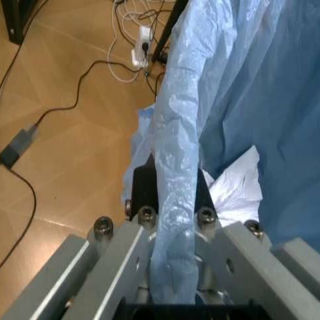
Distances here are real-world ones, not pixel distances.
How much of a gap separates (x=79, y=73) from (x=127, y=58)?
0.305 metres

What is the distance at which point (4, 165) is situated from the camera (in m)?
0.844

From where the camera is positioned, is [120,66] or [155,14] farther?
[155,14]

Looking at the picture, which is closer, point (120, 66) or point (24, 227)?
point (24, 227)

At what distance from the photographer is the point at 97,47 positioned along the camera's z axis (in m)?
1.245

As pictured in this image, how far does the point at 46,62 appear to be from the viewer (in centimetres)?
108.6

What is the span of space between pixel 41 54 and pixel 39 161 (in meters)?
0.471

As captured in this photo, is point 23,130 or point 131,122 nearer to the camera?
point 23,130

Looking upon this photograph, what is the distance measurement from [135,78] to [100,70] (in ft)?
0.672

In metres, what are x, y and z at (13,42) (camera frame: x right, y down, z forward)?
(-0.749, -0.450, 1.053)

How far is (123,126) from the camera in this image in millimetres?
1121

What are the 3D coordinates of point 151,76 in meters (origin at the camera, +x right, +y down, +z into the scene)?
(-0.054, -0.379, 1.312)

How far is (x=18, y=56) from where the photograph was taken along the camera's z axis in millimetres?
1041

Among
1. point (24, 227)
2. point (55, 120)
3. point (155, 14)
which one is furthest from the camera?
point (155, 14)

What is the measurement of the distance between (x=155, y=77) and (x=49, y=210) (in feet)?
2.711

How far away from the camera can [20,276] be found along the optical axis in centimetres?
74.2

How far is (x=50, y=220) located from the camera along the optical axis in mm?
841

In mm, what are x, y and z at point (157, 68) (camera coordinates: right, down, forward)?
(-18, -423, 1348)

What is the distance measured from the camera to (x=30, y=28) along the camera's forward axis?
1123 millimetres

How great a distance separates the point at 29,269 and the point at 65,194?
24.6 centimetres

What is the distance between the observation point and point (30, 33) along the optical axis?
1.114m

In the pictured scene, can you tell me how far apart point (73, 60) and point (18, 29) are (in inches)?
10.54

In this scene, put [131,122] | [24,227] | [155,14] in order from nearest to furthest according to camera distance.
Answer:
[24,227]
[131,122]
[155,14]
